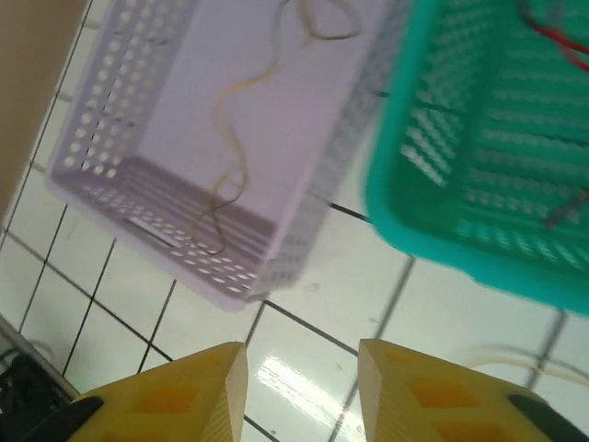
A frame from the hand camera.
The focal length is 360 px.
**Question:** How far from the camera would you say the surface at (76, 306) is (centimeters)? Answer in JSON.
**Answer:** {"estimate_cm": 41.9}

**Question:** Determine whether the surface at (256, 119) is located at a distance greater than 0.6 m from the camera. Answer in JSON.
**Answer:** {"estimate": false}

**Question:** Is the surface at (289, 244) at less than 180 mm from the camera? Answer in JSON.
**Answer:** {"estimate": false}

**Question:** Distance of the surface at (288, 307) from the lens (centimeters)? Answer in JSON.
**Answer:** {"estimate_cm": 31.1}

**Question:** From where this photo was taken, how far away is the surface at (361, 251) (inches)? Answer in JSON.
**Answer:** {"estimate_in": 11.5}

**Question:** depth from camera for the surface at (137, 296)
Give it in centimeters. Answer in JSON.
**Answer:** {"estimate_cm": 38.3}

